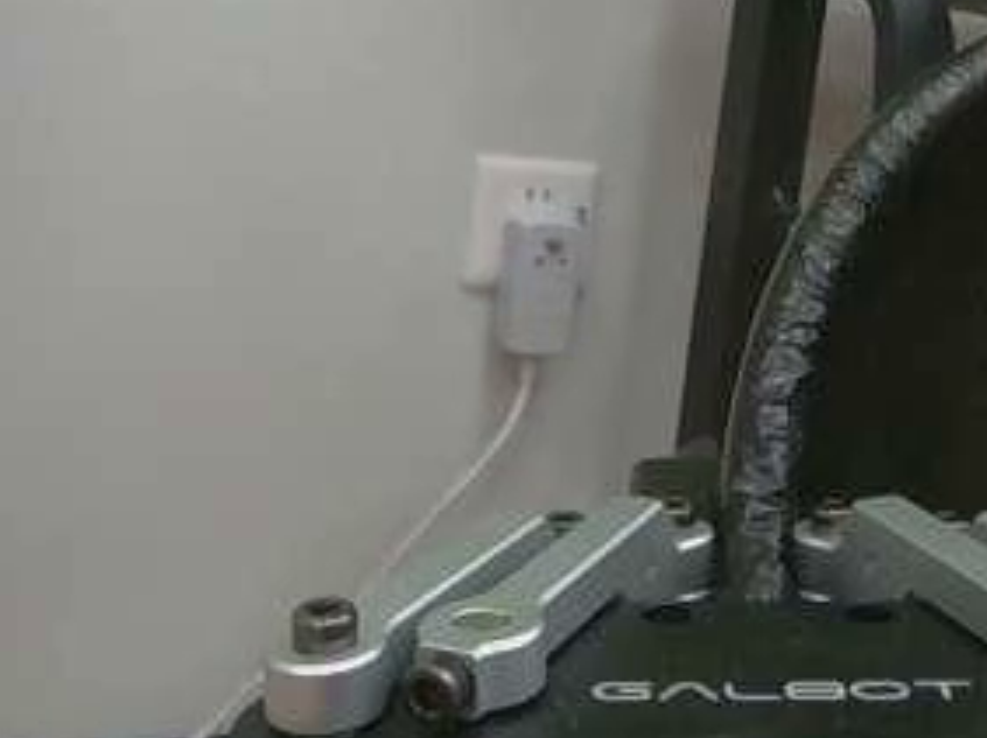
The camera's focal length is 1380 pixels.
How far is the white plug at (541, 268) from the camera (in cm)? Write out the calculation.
Physical size ≈ 8.3 cm
Endpoints: (529, 353), (548, 222)
Size in pixels = √((548 − 529)² + (353 − 222)²) = 132 px
Depth = focal length × physical size ÷ size in pixels = 1380 × 8.3 ÷ 132 = 86.8 cm
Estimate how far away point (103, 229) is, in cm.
77.4
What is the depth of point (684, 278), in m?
0.950
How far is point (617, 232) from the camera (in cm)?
92.3
